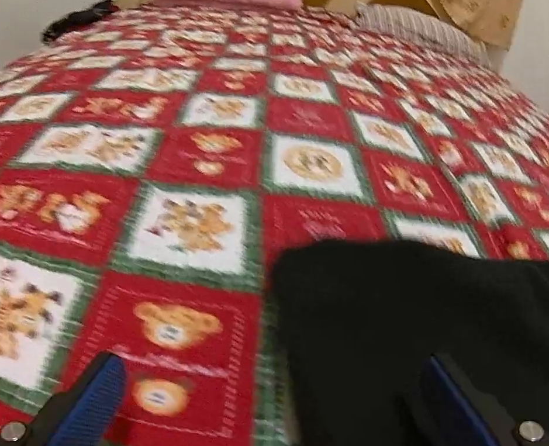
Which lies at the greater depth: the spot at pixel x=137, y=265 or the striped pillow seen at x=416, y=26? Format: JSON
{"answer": "striped pillow seen at x=416, y=26"}
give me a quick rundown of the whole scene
The camera looks along a bed with a red, white and green checked cover printed with teddy bears. A plain black item, possibly fabric, is in front at the lower right, and the gripper's fingers show at the bottom edge. Pillows and something tan are at the far end, with pale walls at the sides.
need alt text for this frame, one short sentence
A wrist camera view of a bed covered in a patchwork-style teddy bear bedspread, with a black item in the foreground.
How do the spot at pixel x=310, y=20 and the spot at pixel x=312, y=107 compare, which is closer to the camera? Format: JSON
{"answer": "spot at pixel x=312, y=107"}
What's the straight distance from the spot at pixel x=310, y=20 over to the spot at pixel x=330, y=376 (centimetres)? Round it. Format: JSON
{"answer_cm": 127}
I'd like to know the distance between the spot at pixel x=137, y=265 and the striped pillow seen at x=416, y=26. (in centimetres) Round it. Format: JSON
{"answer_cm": 152}
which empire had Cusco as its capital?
the Inca Empire
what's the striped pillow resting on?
the far end of the bed
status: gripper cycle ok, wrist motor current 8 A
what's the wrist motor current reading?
The wrist motor current is 8 A.
